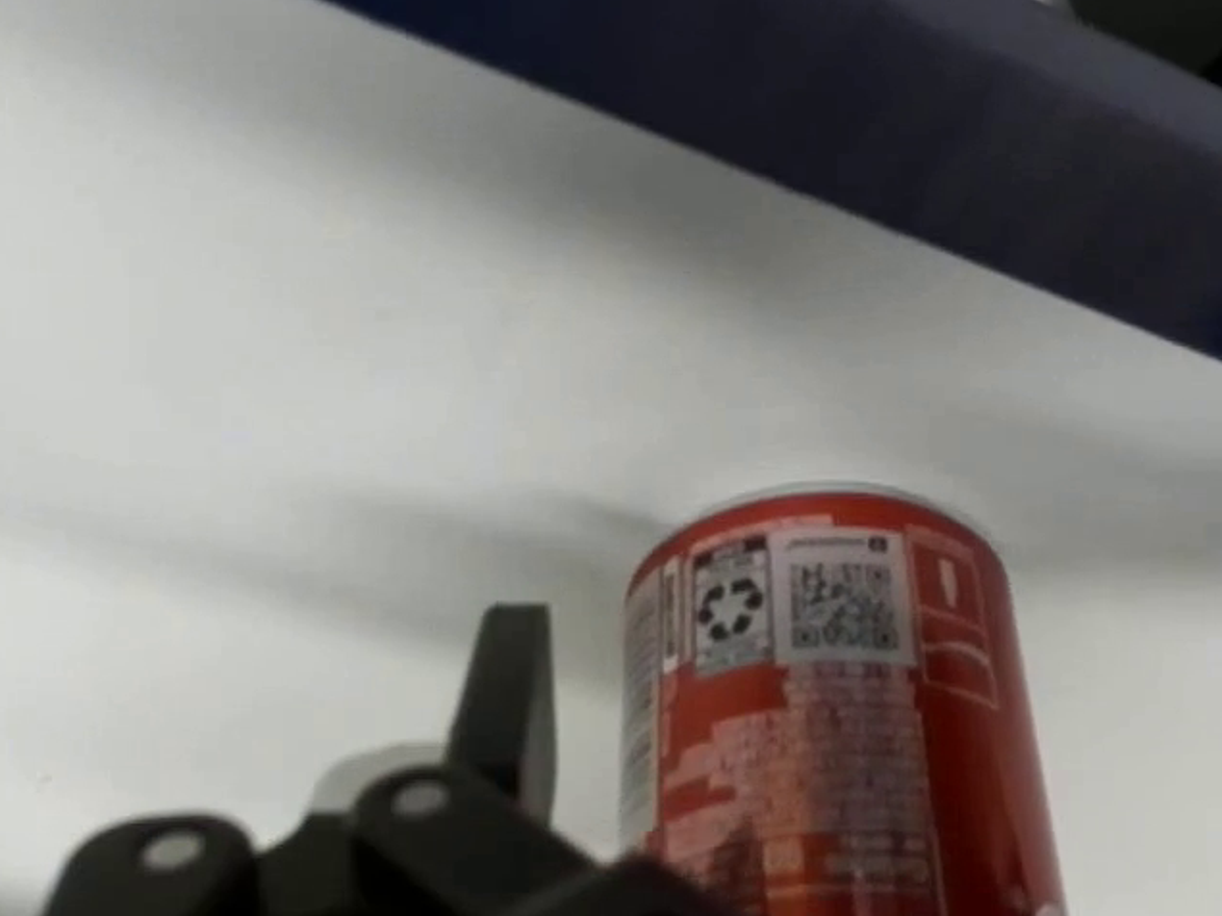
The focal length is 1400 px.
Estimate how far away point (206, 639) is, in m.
0.229
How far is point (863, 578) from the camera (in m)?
0.191
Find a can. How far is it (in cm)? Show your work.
Pixel: (836, 718)
Edge pixels: (622, 756), (1027, 708)
Span in pixels = √((1027 - 622)² + (756 - 708)²) = 408 px
Actual span ≈ 5.6 cm
Depth = focal length · actual span / span in pixels = 1400 · 5.6 / 408 = 19.2 cm
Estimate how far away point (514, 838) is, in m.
0.107
